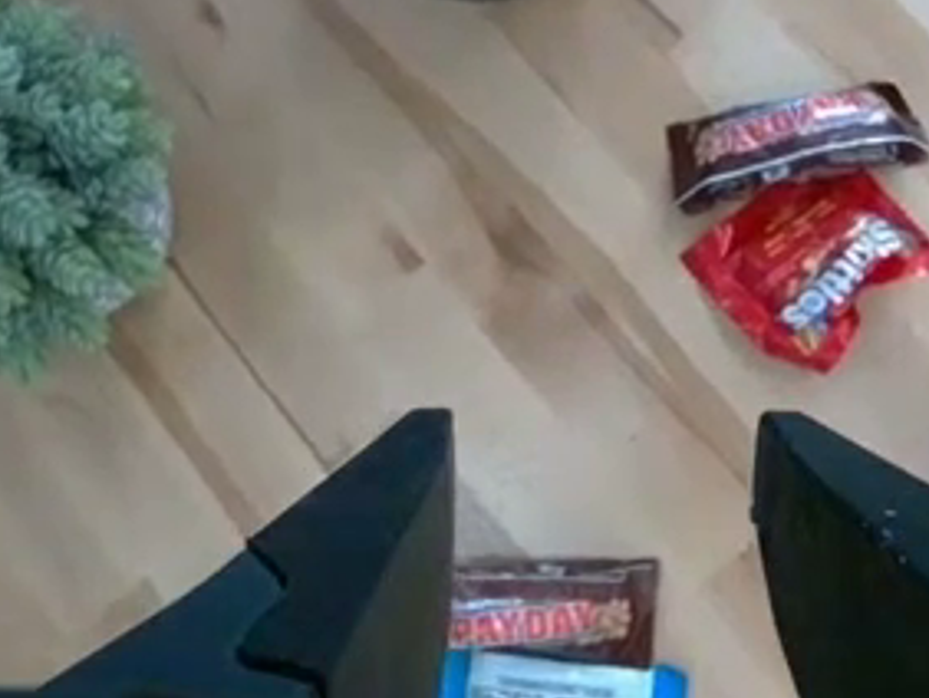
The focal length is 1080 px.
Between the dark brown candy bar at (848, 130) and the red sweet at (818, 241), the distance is 0.045 m.
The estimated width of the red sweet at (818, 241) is 0.077 m.
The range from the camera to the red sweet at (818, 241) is 0.421 m.
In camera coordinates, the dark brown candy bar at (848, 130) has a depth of 0.412 m.
